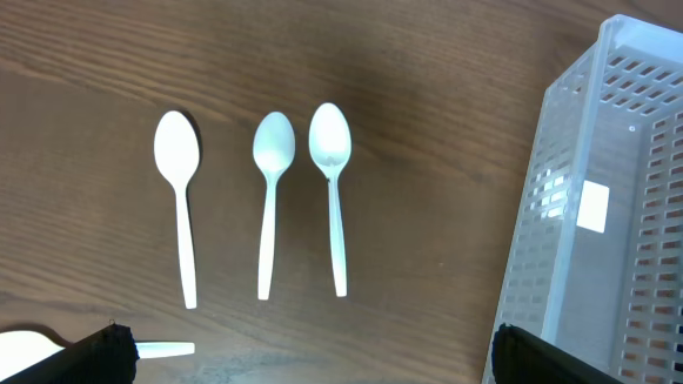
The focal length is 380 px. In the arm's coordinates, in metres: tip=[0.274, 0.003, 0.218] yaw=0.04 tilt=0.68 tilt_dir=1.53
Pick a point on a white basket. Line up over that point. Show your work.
White basket: at (593, 291)
Where the gripper would land: (289, 311)
Error right in the image ≈ 0.267 m
Error up in the image ≈ 0.017 m
Image right, in the arm's axes = (cos(yaw), sin(yaw)) = (cos(0.04), sin(0.04)) = (0.999, 0.040)
Image up, in the arm's axes = (-sin(yaw), cos(yaw)) = (-0.040, 0.999)
Move = error right * image right + error up * image up = 0.267 * (0.999, 0.040) + 0.017 * (-0.040, 0.999) = (0.266, 0.028) m
Goal = tip + move = (0.274, 0.003) + (0.266, 0.028) = (0.540, 0.031) m
Length of the move = sqrt(0.266^2 + 0.028^2) = 0.267 m
Lined up before the move (within 0.02 m)? 0.267 >= 0.02, so no
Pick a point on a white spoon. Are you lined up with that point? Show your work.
White spoon: at (178, 148)
Where the gripper would land: (289, 311)
Error right in the image ≈ -0.100 m
Error up in the image ≈ 0.137 m
Image right, in the arm's axes = (cos(yaw), sin(yaw)) = (cos(0.04), sin(0.04)) = (0.999, 0.040)
Image up, in the arm's axes = (-sin(yaw), cos(yaw)) = (-0.040, 0.999)
Move = error right * image right + error up * image up = -0.100 * (0.999, 0.040) + 0.137 * (-0.040, 0.999) = (-0.105, 0.133) m
Goal = tip + move = (0.274, 0.003) + (-0.105, 0.133) = (0.169, 0.136) m
Length of the move = sqrt((-0.105)^2 + 0.133^2) = 0.169 m
Lined up (within 0.02 m)? 0.169 >= 0.02, so no
